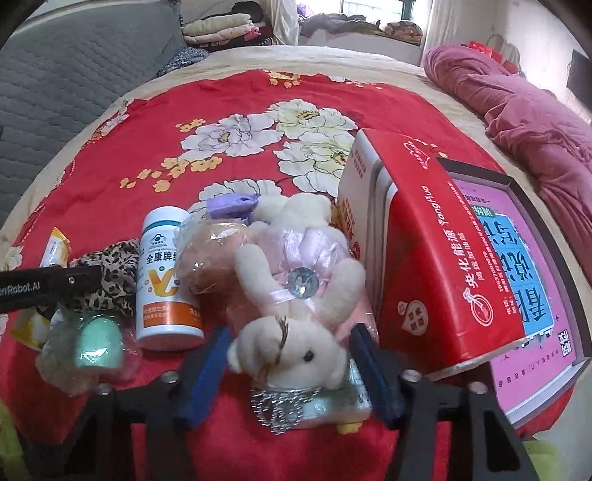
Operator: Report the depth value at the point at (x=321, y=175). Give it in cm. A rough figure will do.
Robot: 26 cm.
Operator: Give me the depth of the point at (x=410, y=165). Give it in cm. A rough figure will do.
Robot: 15 cm.
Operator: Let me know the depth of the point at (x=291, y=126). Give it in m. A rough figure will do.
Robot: 0.36 m.
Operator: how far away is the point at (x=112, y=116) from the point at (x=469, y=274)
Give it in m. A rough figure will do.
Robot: 0.80 m.
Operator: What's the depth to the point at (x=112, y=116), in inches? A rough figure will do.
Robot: 19 in.
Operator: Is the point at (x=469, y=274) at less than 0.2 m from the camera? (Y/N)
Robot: Y.
